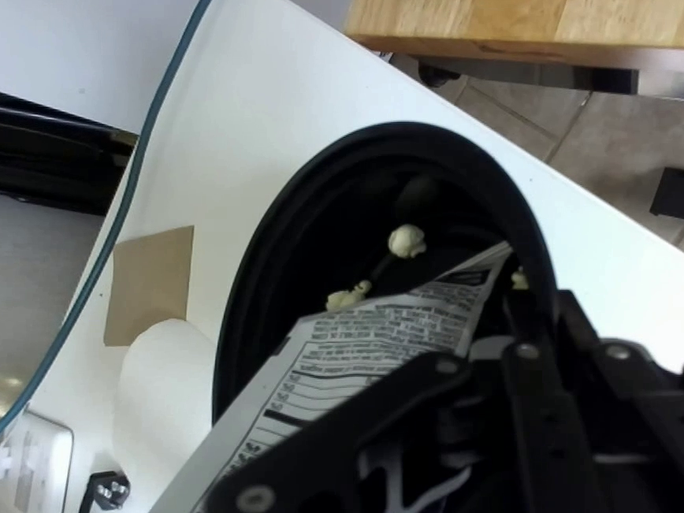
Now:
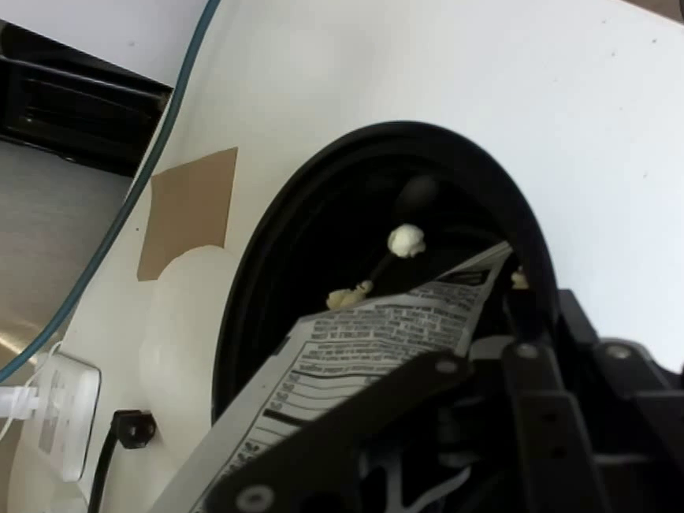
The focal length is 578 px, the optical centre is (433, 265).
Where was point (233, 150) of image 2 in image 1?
[189, 228]
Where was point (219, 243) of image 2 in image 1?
[182, 314]
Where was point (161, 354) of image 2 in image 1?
[132, 422]
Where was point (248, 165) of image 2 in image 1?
[205, 243]
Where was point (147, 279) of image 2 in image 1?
[114, 345]
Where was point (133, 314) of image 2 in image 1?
[102, 378]
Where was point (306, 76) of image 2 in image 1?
[254, 167]
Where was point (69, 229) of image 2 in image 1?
[27, 273]
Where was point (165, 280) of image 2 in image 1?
[133, 355]
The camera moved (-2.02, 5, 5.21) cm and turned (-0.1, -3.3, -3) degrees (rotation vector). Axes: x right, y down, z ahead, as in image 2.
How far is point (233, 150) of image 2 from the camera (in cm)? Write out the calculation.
Same point in image 1: (189, 228)
Lens distortion: small
With the camera's turn undone = (189, 228) rotated by (0.1, 3.3, 3) degrees = (230, 216)
Disparity in y = 216 − 150 = 66 px
Pixels from centre = 216 − 265 = -49 px
Depth = (focal length × move down − pixels from centre × move ahead) ÷ disparity = (578 × 5 − (-49) × 5.21) ÷ 66 = (2890 − (-255.29)) ÷ 66 = 3145.29 ÷ 66 = 47.7 cm
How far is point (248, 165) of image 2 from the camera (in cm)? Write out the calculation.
Same point in image 1: (205, 243)
Lens distortion: small
With the camera's turn undone = (205, 243) rotated by (0.1, 3.3, 3) degrees = (244, 232)
Disparity in y = 232 − 165 = 67 px
Pixels from centre = 232 − 265 = -33 px
Depth = (focal length × move down − pixels from centre × move ahead) ÷ disparity = (578 × 5 − (-33) × 5.21) ÷ 67 = (2890 − (-171.93)) ÷ 67 = 3061.93 ÷ 67 = 45.7 cm
